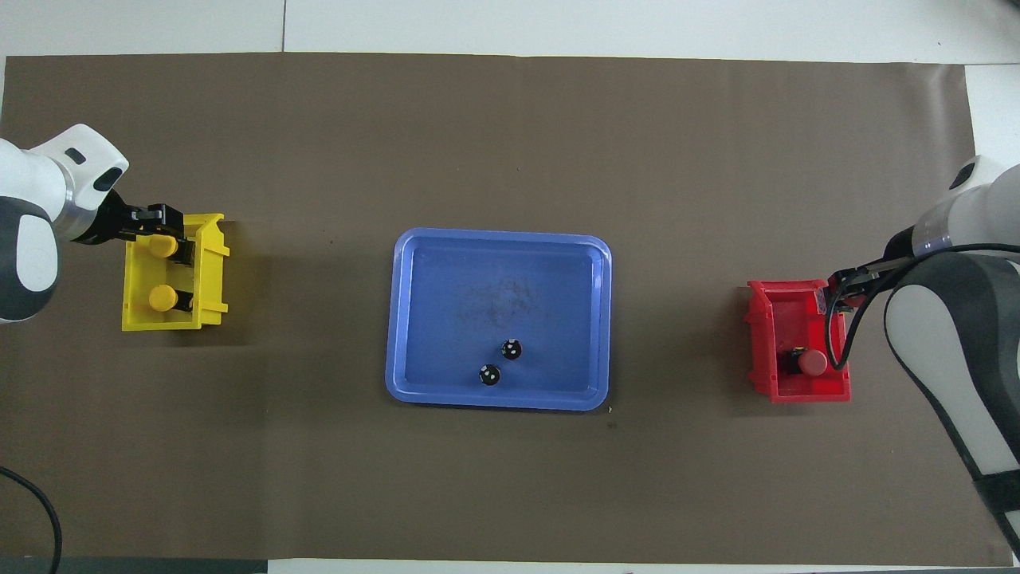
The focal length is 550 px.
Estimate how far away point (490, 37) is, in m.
0.908
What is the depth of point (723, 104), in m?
0.890
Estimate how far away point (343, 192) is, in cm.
87.8
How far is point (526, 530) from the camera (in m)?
0.814
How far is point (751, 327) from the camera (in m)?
0.830
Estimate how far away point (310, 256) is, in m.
0.862
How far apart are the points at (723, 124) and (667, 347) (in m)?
0.375
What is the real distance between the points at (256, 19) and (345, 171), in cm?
30.4
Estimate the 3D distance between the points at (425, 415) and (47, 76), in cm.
84.8
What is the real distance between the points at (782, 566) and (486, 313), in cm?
58.0
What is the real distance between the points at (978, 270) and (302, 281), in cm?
80.4
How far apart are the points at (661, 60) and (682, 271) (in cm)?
35.1
